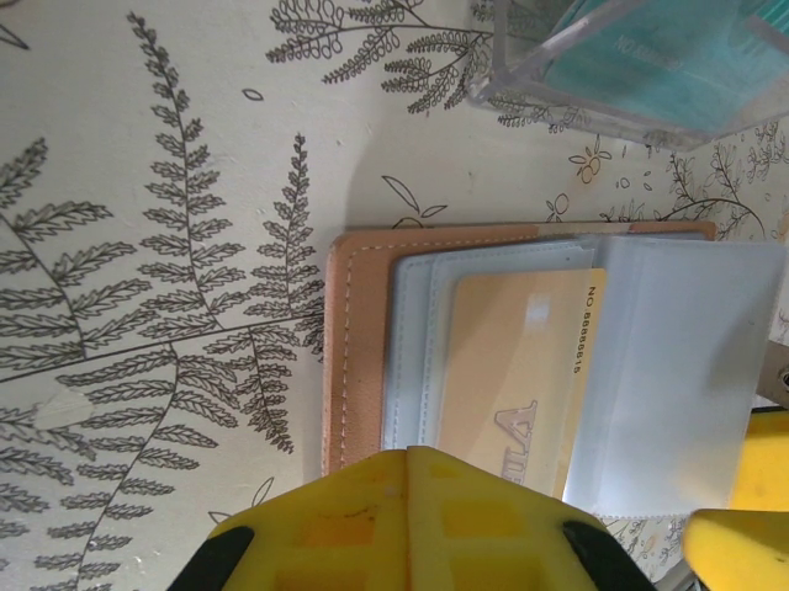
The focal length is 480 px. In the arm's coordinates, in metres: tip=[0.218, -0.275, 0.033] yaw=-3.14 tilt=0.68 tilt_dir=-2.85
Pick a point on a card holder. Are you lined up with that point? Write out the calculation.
Card holder: pixel (334, 369)
Spot straight below the gripper: (378, 448)
Gap right in the picture ≈ -0.008 m
Gap up in the picture ≈ 0.020 m
Picture right, in the arm's axes = (cos(yaw), sin(yaw)) = (cos(-3.14), sin(-3.14)) = (-1.000, -0.002)
Picture up, in the arm's axes = (-sin(yaw), cos(yaw)) = (0.002, -1.000)
Move = gap right × picture right + gap up × picture up = -0.008 × (-1.000, -0.002) + 0.020 × (0.002, -1.000) = (0.008, -0.020) m
Target = tip + move = (0.218, -0.275) + (0.008, -0.020) = (0.226, -0.295) m
Distance to move = √(0.008² + (-0.020)²) = 0.022 m
Lined up (within 0.02 m)? 0.022 ≥ 0.02, so no
